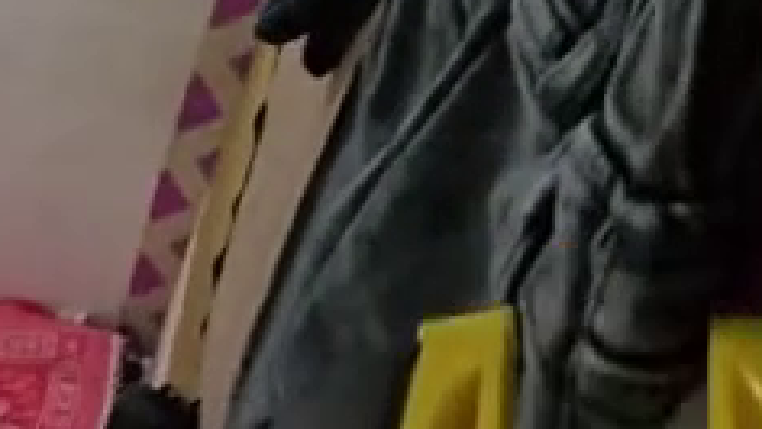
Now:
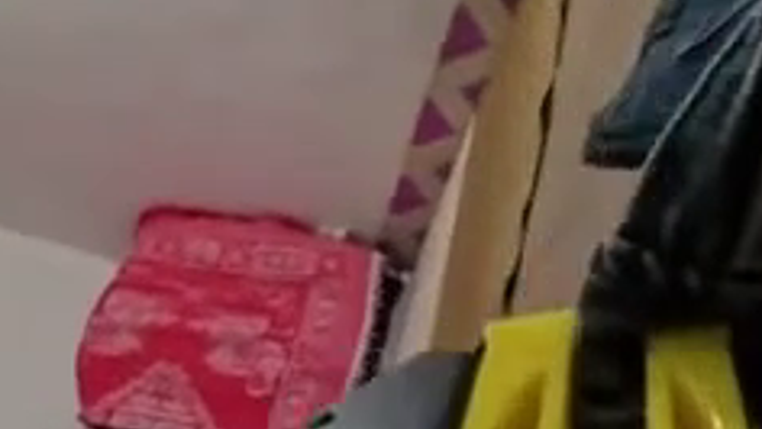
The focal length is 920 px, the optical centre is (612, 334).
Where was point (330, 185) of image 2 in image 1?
[69, 265]
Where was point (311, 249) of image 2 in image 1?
[52, 333]
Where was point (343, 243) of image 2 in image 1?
[83, 326]
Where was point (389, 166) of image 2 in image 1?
[128, 243]
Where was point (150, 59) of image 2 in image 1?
out of view
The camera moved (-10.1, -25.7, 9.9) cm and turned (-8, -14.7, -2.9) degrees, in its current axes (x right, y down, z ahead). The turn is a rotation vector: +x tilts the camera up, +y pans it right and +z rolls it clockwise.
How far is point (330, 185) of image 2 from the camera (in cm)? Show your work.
Same point in image 1: (69, 265)
Lens distortion: too large to triangulate
Depth by eye: about 354.7 cm
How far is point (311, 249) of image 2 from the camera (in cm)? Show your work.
Same point in image 1: (52, 333)
Lens distortion: too large to triangulate
Depth by eye: about 373.7 cm
